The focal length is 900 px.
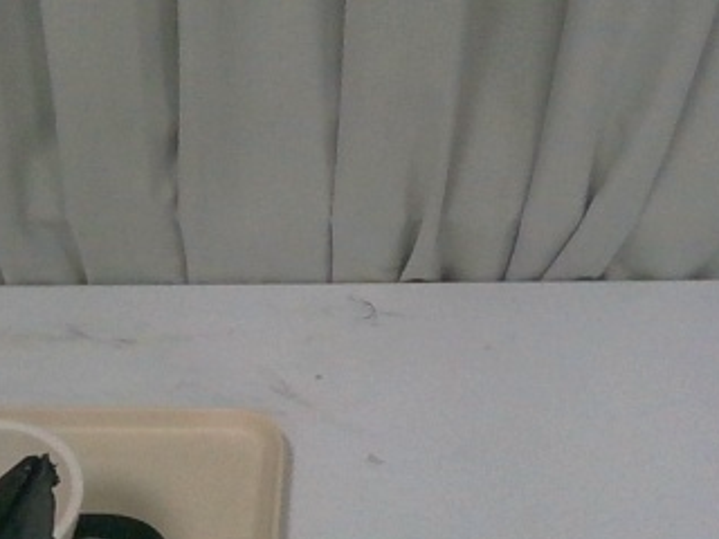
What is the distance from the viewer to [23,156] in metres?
0.559

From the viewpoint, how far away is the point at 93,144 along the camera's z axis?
0.549 metres

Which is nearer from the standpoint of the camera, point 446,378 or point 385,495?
point 385,495

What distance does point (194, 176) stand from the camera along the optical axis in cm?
56.6

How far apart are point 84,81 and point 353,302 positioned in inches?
8.99

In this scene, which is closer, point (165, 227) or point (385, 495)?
point (385, 495)

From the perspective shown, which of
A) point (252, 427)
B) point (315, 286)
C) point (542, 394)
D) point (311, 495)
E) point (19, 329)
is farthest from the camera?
point (315, 286)

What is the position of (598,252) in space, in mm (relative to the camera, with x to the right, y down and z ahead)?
(164, -12, 622)

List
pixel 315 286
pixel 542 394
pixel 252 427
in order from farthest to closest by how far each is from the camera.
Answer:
pixel 315 286 → pixel 542 394 → pixel 252 427

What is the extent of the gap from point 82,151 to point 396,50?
8.08 inches

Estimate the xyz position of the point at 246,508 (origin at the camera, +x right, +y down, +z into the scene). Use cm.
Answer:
(-5.7, 12.0, 44.9)

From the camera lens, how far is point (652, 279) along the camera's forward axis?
0.649 m

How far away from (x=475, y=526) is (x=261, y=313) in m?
0.224

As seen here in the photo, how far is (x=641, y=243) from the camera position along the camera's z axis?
622 millimetres

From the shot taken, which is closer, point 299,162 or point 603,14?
point 603,14

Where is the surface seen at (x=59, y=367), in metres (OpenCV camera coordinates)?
(-0.187, 0.061, 0.549)

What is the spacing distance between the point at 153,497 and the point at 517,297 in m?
0.292

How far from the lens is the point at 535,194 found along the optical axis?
0.583m

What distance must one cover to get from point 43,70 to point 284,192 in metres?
0.166

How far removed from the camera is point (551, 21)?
0.524 m

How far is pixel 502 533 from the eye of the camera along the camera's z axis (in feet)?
1.448

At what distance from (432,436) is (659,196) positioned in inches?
8.98

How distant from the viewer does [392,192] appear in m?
0.578
